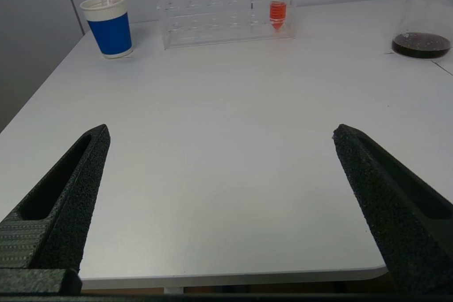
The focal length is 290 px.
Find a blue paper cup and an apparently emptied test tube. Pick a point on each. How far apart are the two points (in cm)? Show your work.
Blue paper cup: pixel (106, 17), depth ≈ 47.7 cm
Apparently emptied test tube: pixel (277, 0), depth ≈ 50.1 cm
Gap in the image plane ≈ 29.7 cm
Depth gap = 50.1 - 47.7 = 2.4 cm
Total distance = √(gap in the image plane² + depth gap²) = √(29.7² + 2.4²) = 29.8 cm
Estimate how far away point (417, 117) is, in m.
0.317
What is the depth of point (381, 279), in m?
0.210
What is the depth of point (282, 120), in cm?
33.7
